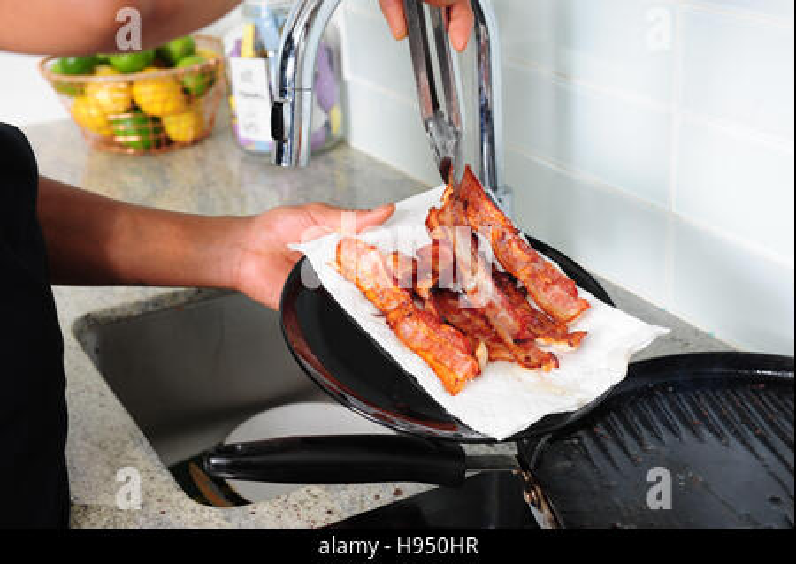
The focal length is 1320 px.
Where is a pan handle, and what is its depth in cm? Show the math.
Location: (340, 460)
Endpoints: (204, 460), (466, 460)
Size in pixels = 466 - 204 = 262 px
Physical size ~ 19.6 cm
Depth = focal length * physical size / size in pixels = 1320 * 19.6 / 262 = 98.7 cm
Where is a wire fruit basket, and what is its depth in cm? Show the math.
Location: (144, 101)
Endpoints: (68, 108), (221, 94)
Size in pixels = sqrt((221 - 68)**2 + (108 - 94)**2) = 154 px
Physical size ~ 18.6 cm
Depth = focal length * physical size / size in pixels = 1320 * 18.6 / 154 = 159.4 cm
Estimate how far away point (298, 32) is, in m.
0.98
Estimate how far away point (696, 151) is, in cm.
114.0
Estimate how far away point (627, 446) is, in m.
0.99
